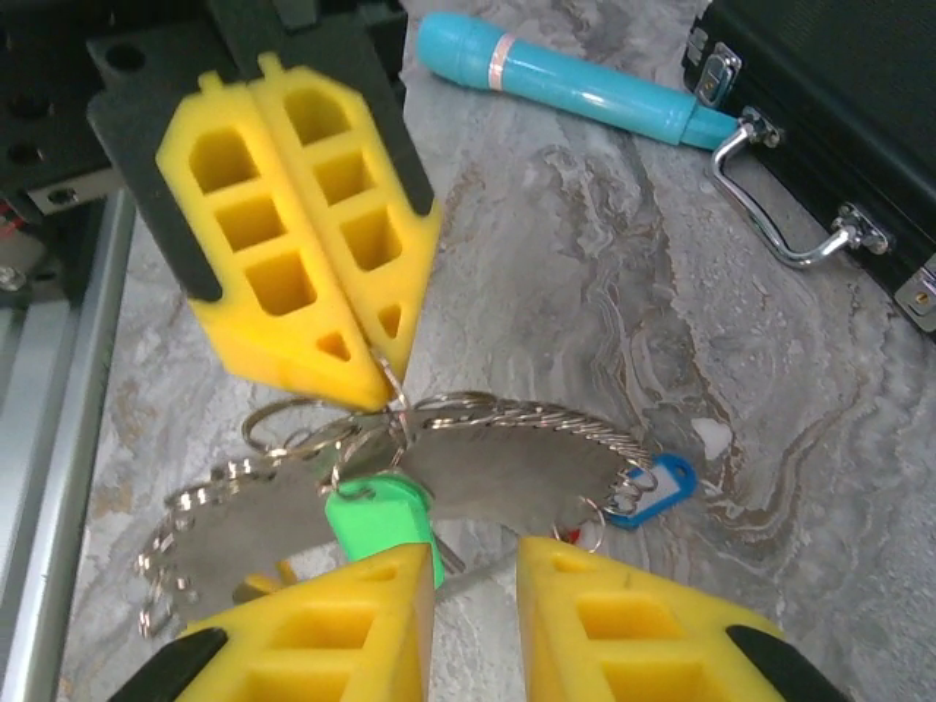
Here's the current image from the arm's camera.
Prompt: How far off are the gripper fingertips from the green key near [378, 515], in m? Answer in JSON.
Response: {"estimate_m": 0.036}

